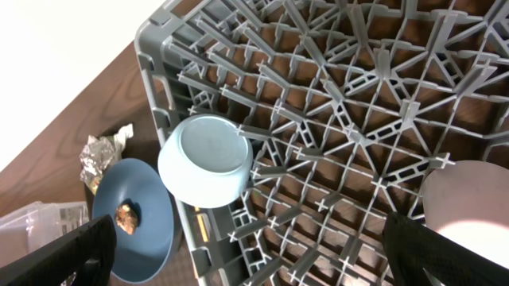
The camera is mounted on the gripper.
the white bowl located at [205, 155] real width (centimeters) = 10.3
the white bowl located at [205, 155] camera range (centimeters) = 28.6
